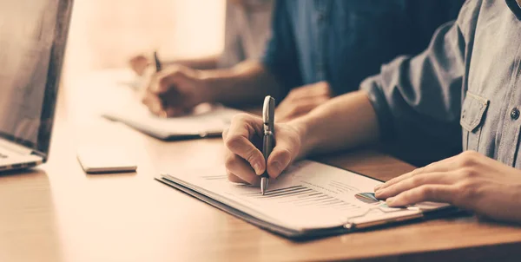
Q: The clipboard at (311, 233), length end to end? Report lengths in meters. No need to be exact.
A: about 0.4 m
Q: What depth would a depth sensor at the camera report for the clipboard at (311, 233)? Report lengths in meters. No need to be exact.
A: about 1.2 m
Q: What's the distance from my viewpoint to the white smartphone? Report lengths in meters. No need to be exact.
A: about 1.5 m
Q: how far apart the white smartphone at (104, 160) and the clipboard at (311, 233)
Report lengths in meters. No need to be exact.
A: about 0.4 m
